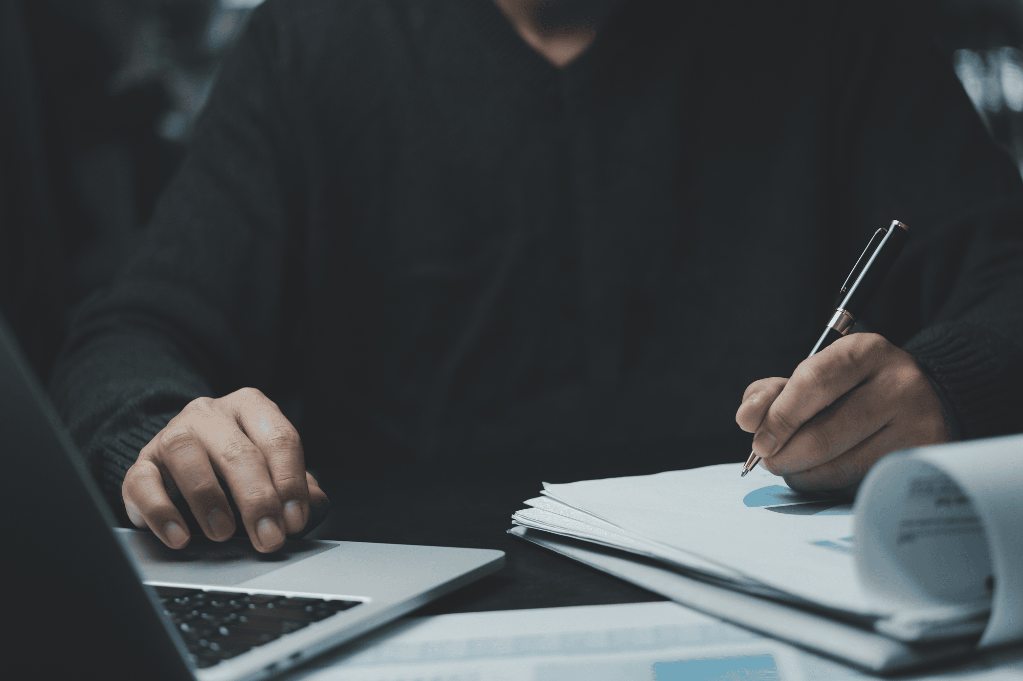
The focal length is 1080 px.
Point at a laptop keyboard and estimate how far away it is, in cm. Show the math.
Location: (238, 618)
Edge pixels: (171, 620), (359, 602)
Apparent size = sqrt((359 - 171)^2 + (620 - 602)^2) = 189 px
Actual size ≈ 7.2 cm
Depth = focal length * actual size / apparent size = 1080 * 7.2 / 189 = 41.1 cm
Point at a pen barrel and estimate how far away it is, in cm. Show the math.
Location: (874, 270)
Edge pixels: (848, 313), (903, 225)
Apparent size = sqrt((903 - 848)^2 + (313 - 225)^2) = 104 px
Actual size ≈ 5.2 cm
Depth = focal length * actual size / apparent size = 1080 * 5.2 / 104 = 54.0 cm
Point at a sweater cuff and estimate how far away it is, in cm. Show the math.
Location: (123, 458)
Edge pixels: (103, 495), (150, 414)
Apparent size = sqrt((150 - 103)^2 + (495 - 414)^2) = 94 px
Actual size ≈ 5.1 cm
Depth = focal length * actual size / apparent size = 1080 * 5.1 / 94 = 58.6 cm
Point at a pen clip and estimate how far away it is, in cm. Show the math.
Location: (863, 258)
Edge pixels: (841, 292), (884, 227)
Apparent size = sqrt((884 - 841)^2 + (292 - 227)^2) = 78 px
Actual size ≈ 4.0 cm
Depth = focal length * actual size / apparent size = 1080 * 4.0 / 78 = 55.4 cm
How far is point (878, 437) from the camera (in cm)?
50.9
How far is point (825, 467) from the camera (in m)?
0.50
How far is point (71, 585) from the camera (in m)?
0.34
